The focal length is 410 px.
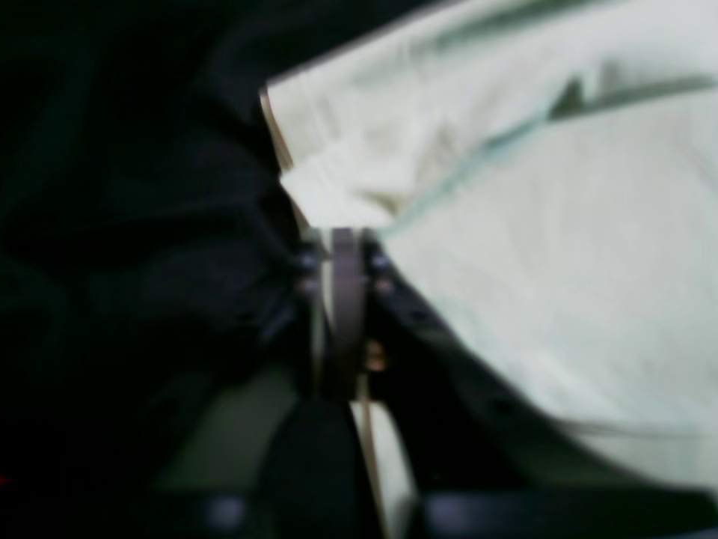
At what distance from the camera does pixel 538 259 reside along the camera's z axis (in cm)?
17.3

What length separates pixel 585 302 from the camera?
170 mm

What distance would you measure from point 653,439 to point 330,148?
0.553ft

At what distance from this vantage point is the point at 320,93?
0.169 meters

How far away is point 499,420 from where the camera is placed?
62mm

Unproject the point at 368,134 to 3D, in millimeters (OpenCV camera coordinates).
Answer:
(3, -54, 165)

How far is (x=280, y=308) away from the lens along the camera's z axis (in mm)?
87

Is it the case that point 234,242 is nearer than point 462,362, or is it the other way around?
point 462,362

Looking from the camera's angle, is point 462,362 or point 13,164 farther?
point 13,164

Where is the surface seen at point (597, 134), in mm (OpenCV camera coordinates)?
(97, -55, 171)

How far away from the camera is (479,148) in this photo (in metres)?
0.172

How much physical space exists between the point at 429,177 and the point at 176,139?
12.9cm

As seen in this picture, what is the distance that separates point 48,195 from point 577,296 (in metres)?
0.261

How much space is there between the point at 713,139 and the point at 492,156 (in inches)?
3.22

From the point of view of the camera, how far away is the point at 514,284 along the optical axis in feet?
0.570

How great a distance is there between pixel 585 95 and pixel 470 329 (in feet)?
0.346

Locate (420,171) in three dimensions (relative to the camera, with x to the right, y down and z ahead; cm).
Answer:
(2.5, -4.0, 16.9)

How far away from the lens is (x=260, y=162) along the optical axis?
0.636 ft

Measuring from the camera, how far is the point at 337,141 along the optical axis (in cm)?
16.4

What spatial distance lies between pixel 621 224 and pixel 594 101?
51 millimetres
